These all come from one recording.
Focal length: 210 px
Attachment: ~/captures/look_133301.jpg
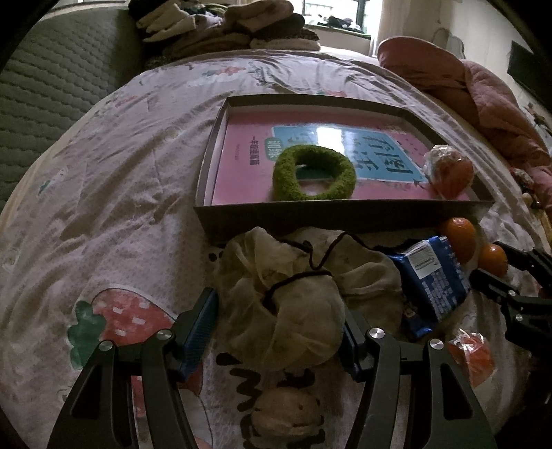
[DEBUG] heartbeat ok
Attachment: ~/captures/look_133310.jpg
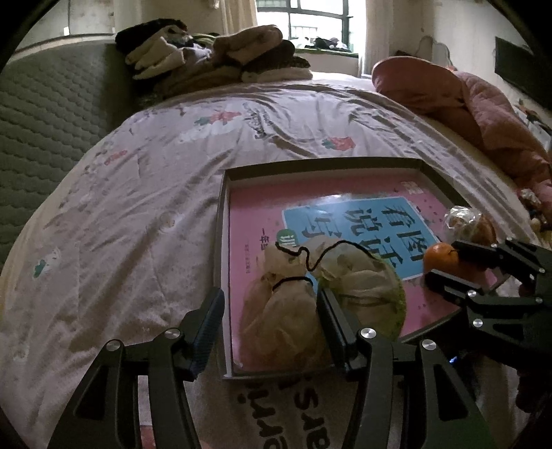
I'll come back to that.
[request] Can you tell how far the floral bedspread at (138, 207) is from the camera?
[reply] 0.246 meters
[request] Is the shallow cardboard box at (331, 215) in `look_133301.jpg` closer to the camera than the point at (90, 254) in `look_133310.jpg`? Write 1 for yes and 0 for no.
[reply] 1
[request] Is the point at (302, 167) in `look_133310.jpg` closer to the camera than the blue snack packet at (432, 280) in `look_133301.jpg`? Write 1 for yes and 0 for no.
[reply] 0
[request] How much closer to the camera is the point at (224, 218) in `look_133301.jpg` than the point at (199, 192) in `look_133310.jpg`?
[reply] 0.131 meters
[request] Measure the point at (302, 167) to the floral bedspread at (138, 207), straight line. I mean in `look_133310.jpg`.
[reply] 0.225 meters
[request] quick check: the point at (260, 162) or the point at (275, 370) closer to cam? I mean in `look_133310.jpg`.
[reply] the point at (275, 370)
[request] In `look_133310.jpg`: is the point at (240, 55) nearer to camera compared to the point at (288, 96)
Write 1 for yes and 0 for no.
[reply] 0
